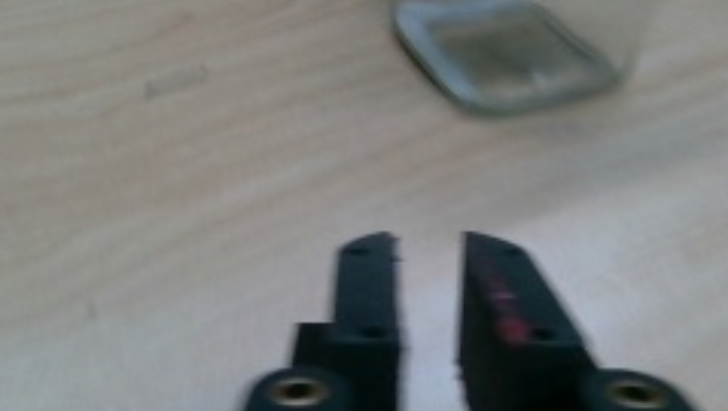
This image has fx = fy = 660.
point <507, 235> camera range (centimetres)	18
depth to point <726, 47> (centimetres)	26
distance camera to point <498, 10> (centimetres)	27
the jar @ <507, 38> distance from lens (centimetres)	25
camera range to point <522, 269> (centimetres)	9
